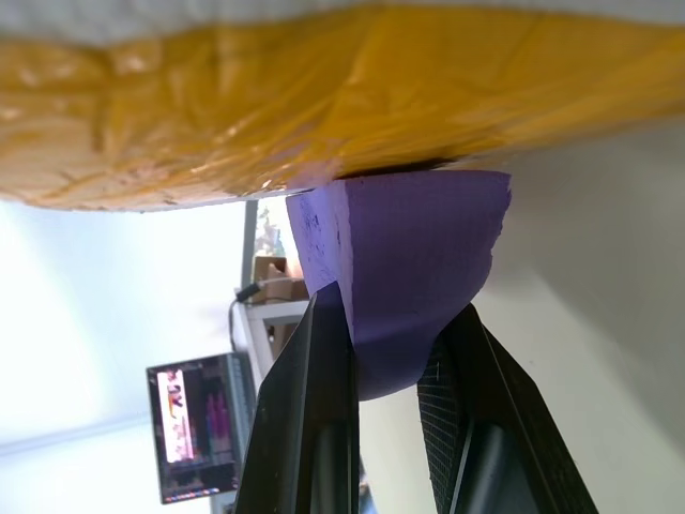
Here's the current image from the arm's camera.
* **closer: the purple block near (407, 269) or pixel (634, 398):** The purple block near (407, 269)
* **distance camera to pixel (113, 168):** 0.054 metres
* **estimated depth of pixel (310, 66):** 0.039 metres
* **less depth (pixel (338, 18) vs pixel (410, 209)):** Pixel (338, 18)
* **spatial distance pixel (354, 333) to the purple block near (407, 269):** 0.013 metres
* **3D dist pixel (326, 333) to pixel (410, 209):** 0.023 metres
* **pixel (326, 333) camera range:** 0.066 metres
